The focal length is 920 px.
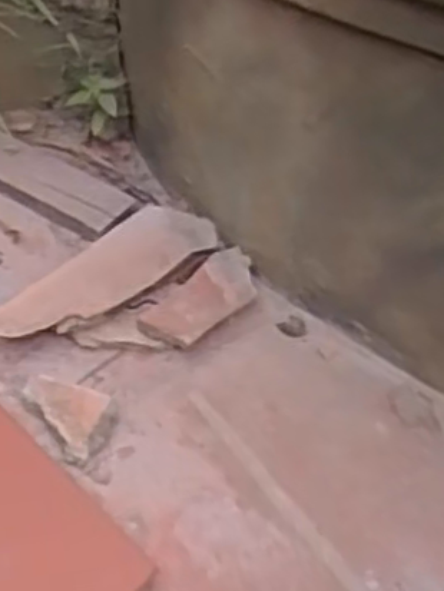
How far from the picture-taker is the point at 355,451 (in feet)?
2.194

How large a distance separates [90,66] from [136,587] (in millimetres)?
503

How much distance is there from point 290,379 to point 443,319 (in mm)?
122

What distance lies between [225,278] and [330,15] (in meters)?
0.246

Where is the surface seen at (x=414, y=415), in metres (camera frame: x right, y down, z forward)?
(0.137, 0.087, 0.690)

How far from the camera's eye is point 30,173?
0.831m

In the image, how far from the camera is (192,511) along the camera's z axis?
0.622 meters

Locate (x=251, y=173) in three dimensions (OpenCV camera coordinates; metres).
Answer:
(0.021, -0.094, 0.713)

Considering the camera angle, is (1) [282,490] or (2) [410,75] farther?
(1) [282,490]

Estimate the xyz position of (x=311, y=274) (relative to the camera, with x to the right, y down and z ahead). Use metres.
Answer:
(0.067, -0.017, 0.722)

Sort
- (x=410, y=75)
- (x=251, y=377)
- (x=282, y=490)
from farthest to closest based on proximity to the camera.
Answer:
(x=251, y=377), (x=282, y=490), (x=410, y=75)

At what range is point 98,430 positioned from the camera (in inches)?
25.35

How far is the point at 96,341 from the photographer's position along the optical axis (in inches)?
27.70

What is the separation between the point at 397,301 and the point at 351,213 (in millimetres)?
74

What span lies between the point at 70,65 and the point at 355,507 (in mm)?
483

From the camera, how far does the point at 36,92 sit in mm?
885

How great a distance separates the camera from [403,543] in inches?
24.21

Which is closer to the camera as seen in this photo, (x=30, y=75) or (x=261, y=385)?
(x=261, y=385)

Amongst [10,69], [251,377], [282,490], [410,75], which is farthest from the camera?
[10,69]

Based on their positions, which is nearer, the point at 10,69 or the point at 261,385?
the point at 261,385

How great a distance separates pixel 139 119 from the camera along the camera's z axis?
33.12 inches

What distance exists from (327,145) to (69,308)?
0.745 ft

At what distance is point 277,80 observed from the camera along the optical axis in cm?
63.7
